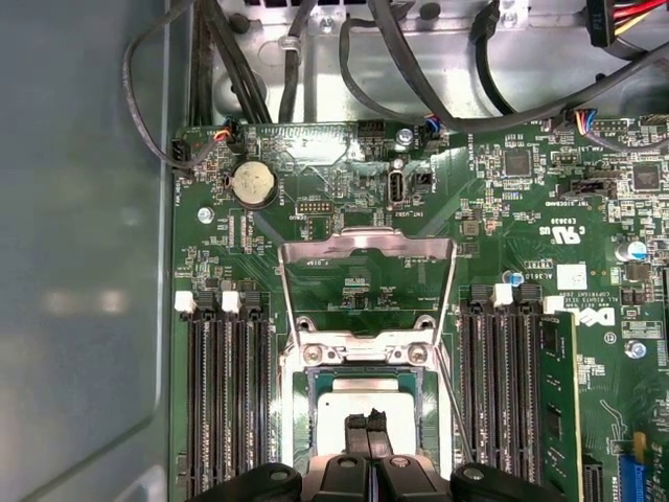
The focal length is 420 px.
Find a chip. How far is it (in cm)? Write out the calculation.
Location: (516, 159)
Edges: (504, 163), (530, 163)
Span in the image = 530 - 504 = 26 px
True span ≈ 1.2 cm
Distance from the camera = focal length × true span / span in the image = 420 × 1.2 / 26 = 19.4 cm
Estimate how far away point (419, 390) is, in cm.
18.3
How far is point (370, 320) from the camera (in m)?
0.19
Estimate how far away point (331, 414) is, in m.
0.18
